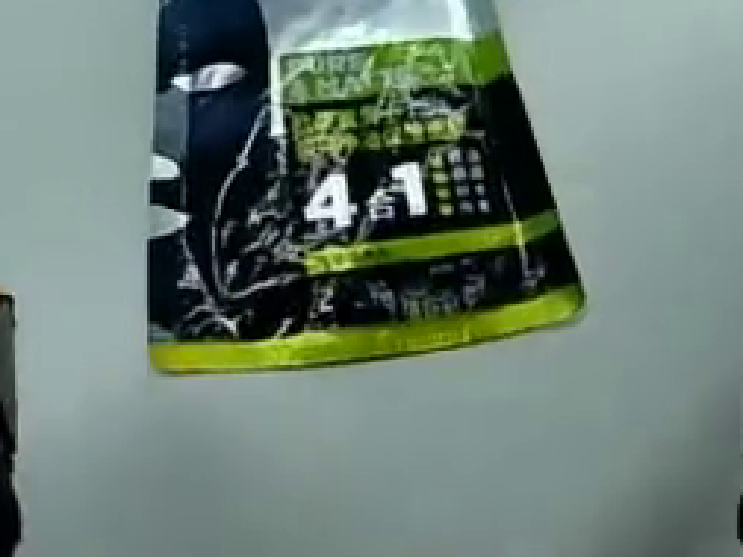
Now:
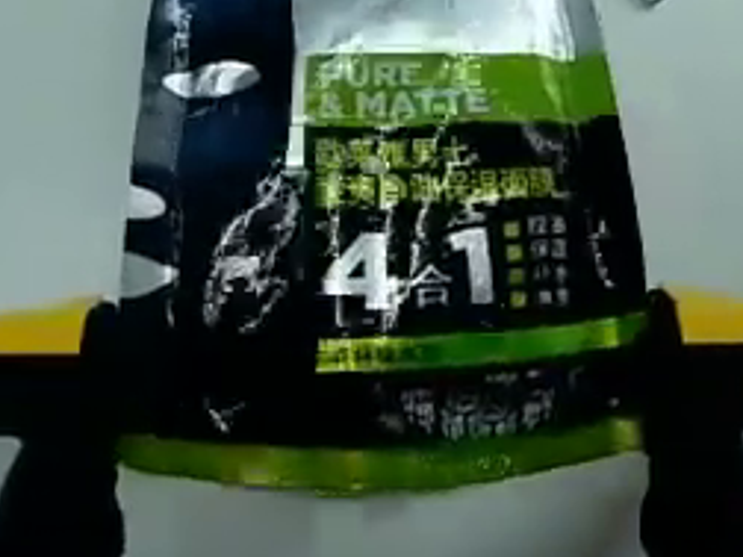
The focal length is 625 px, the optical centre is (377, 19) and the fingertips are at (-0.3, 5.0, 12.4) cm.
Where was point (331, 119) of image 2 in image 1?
[300, 98]
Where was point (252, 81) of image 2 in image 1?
[239, 76]
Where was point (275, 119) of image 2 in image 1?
[259, 102]
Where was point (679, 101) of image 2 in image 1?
[562, 64]
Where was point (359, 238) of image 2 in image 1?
[327, 179]
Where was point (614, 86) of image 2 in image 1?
[509, 57]
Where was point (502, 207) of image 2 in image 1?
[429, 147]
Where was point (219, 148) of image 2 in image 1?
[218, 126]
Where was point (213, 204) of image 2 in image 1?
[215, 166]
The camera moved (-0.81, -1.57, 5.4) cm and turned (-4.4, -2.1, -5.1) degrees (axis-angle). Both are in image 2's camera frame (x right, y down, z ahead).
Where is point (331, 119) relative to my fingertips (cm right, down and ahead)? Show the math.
Match in image 1: (300, 98)
Lens distortion: small
With the camera's turn undone = (300, 98) rotated by (4.4, 2.1, 5.1) degrees = (319, 43)
Disparity in y = 43 - 119 = -76 px
Pixels from centre = 43 - 19 = 24 px
Depth = (focal length * move down - pixels from centre * move ahead) / disparity = (625 * (-1.57) - 24 * 5.4) / (-76) = (-981.25 - 129.6) / (-76) = -1110.85 / (-76) = 14.6 cm
Right of the camera = (x - centre x) * depth / focal length = (331 - 377) * 14.6 / 625 = -1.1 cm
Down from the camera = (y - centre y) * depth / focal length = (119 - 19) * 14.6 / 625 = 2.3 cm
From the fingertips = (right, down, depth) - fingertips = (-1.1, 2.3, 14.6) - (-0.3, 5.0, 12.4) = (-0.8, -2.7, 2.2) cm
Between the fingers? no
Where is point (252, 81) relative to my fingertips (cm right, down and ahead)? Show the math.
Match in image 1: (239, 76)
Lens distortion: small
With the camera's turn undone = (239, 76) rotated by (4.4, 2.1, 5.1) degrees = (261, 16)
Disparity in y = 16 - 81 = -65 px
Pixels from centre = 16 - 19 = -3 px
Depth = (focal length * move down - pixels from centre * move ahead) / disparity = (625 * (-1.57) - (-3) * 5.4) / (-65) = (-981.25 - (-16.2)) / (-65) = -965.05 / (-65) = 14.8 cm
Right of the camera = (x - centre x) * depth / focal length = (252 - 377) * 14.8 / 625 = -3.0 cm
Down from the camera = (y - centre y) * depth / focal length = (81 - 19) * 14.8 / 625 = 1.5 cm
From the fingertips = (right, down, depth) - fingertips = (-3.0, 1.5, 14.8) - (-0.3, 5.0, 12.4) = (-2.7, -3.5, 2.4) cm
Between the fingers? no
